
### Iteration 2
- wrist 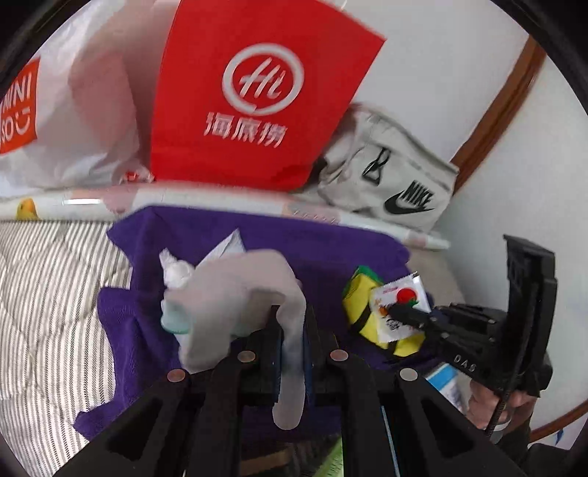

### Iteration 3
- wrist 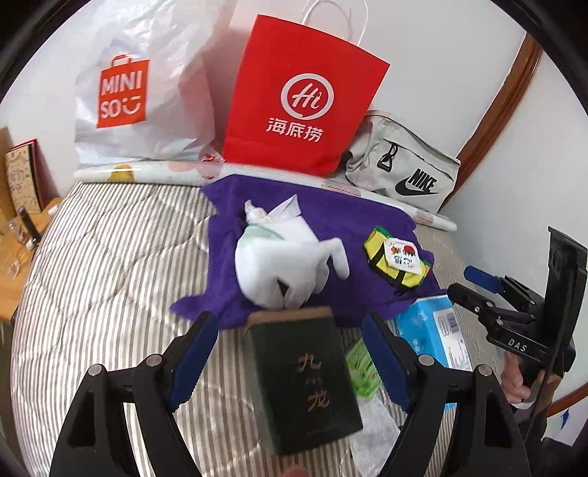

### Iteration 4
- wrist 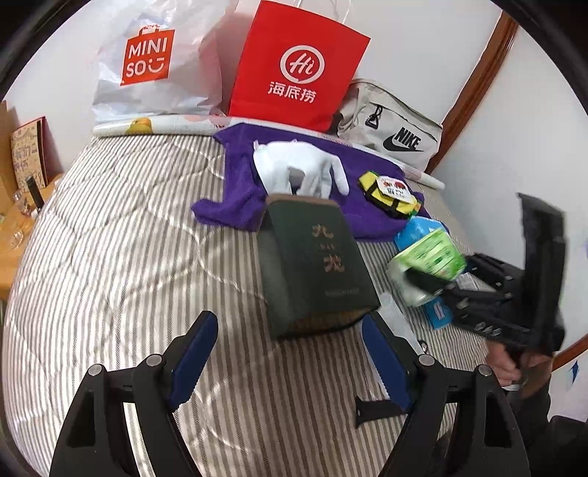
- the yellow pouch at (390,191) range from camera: 346 millimetres
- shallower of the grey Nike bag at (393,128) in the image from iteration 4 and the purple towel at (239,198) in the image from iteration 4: the purple towel
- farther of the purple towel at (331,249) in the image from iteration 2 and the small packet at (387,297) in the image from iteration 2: the purple towel
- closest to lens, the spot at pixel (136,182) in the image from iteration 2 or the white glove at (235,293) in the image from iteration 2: the white glove at (235,293) in the image from iteration 2
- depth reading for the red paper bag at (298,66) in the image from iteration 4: 316 millimetres
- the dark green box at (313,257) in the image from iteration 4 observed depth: 173 millimetres
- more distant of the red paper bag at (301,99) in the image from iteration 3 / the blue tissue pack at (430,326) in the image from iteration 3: the red paper bag
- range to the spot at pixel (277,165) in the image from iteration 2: 286 millimetres
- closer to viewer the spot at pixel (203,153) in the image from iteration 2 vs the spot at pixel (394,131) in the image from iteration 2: the spot at pixel (203,153) in the image from iteration 2
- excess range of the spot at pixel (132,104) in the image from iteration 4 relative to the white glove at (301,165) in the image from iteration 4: 34 millimetres
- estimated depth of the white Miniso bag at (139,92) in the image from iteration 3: 180 millimetres
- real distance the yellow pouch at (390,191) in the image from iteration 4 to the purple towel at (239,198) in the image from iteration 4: 259 millimetres
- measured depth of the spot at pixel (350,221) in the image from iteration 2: 305 millimetres
